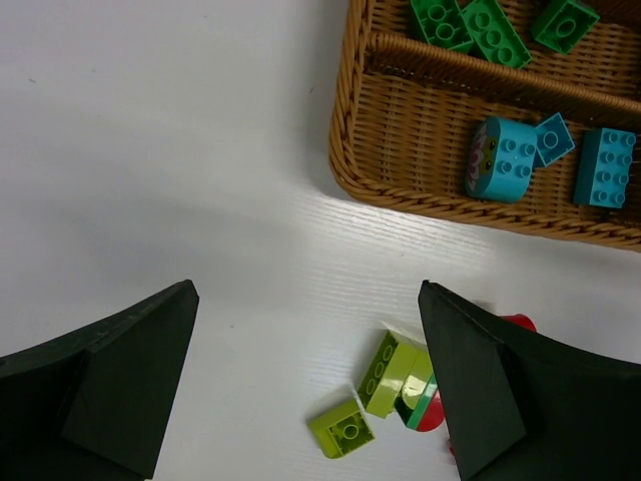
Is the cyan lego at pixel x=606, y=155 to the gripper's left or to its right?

right

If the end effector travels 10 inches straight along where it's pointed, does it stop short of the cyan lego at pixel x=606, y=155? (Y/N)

N

